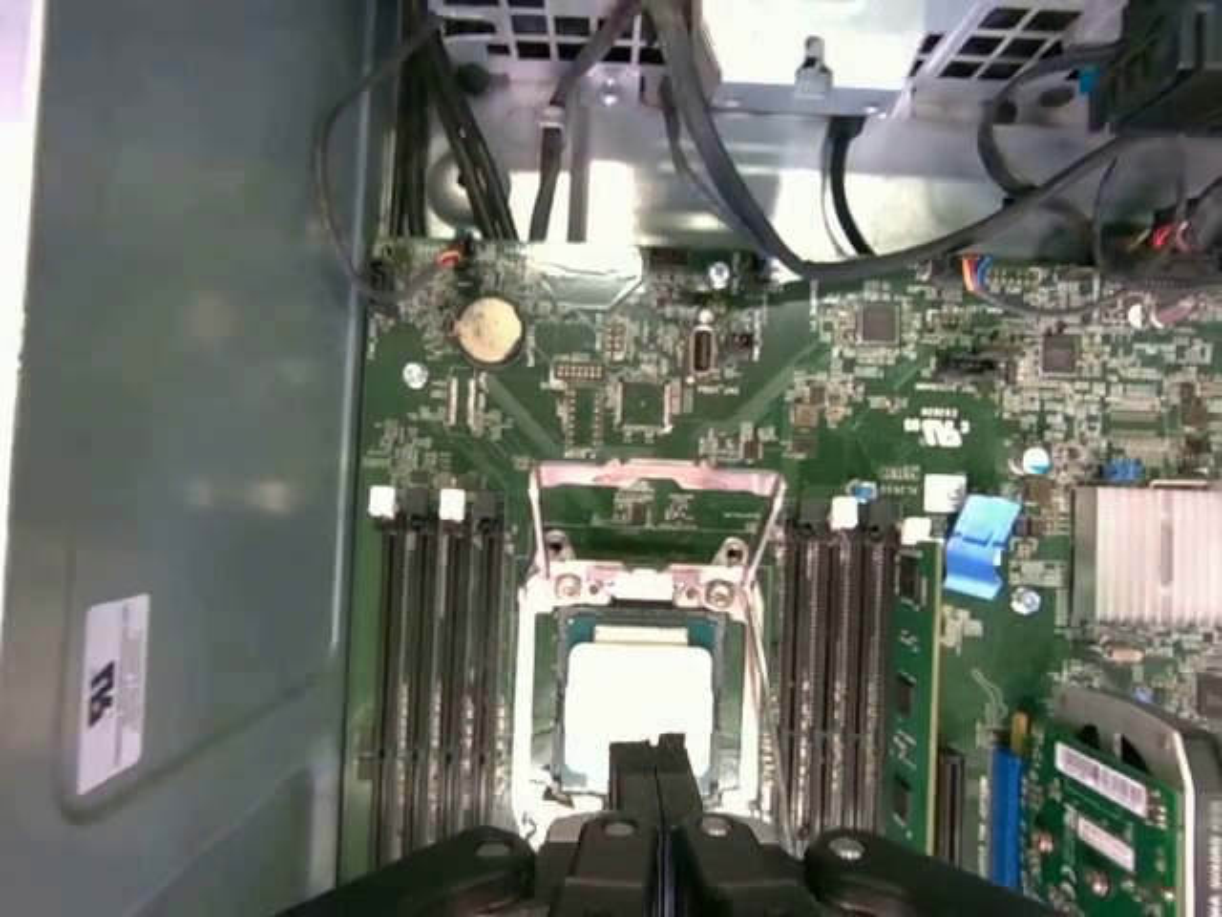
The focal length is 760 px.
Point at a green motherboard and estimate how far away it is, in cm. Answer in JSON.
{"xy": [898, 396], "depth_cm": 23.9}
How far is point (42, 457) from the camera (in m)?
0.106
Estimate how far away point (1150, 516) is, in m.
0.229
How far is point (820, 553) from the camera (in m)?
0.233
